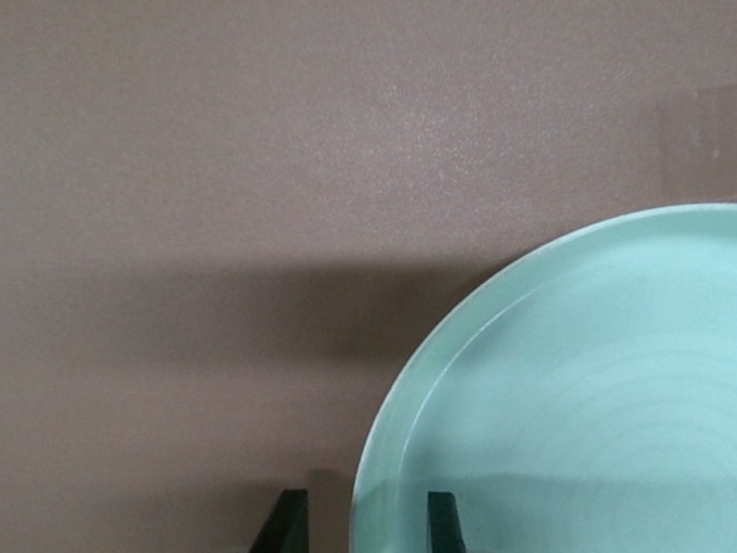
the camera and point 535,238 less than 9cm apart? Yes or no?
No
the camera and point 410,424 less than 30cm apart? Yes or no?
Yes
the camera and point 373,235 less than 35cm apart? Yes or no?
Yes
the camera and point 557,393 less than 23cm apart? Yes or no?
Yes
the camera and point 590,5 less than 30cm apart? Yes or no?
Yes
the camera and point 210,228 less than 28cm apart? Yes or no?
Yes
